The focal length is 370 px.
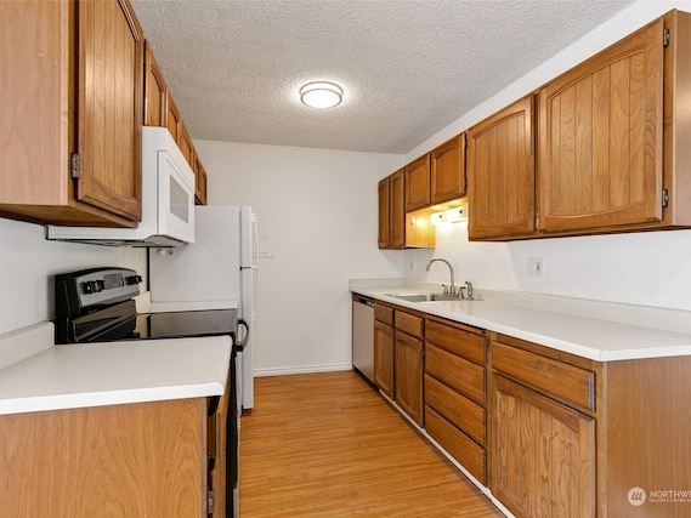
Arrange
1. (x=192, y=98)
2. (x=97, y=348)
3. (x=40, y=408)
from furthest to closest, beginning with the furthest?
(x=192, y=98)
(x=97, y=348)
(x=40, y=408)

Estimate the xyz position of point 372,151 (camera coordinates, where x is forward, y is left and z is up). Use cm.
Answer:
(382, -27, 113)

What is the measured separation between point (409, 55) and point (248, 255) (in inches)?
65.0

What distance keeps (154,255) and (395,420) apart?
208 cm

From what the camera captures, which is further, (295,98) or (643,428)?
(295,98)

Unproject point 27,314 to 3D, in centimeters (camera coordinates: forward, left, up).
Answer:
(116, 106, -19)

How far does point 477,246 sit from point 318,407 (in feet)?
5.70

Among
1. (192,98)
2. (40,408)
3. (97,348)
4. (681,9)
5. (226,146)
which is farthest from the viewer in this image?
(226,146)

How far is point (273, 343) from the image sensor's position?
11.8 ft

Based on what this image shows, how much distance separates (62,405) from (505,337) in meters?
1.60

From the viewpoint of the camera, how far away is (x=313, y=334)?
3713mm

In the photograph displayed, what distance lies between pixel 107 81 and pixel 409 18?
138cm

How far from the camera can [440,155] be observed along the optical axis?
2707 mm

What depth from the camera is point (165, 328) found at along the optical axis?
1.68m

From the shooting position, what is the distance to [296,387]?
3.25 metres

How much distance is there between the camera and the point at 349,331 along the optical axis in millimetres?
3836

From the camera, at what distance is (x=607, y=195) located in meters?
1.50

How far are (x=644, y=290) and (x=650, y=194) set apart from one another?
0.55 m

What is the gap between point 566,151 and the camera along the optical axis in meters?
1.68

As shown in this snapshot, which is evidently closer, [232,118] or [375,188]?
[232,118]

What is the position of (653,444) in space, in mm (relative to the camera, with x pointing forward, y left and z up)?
(1297, -1050, -634)

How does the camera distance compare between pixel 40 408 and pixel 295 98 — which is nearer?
pixel 40 408

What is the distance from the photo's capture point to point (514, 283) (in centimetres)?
243
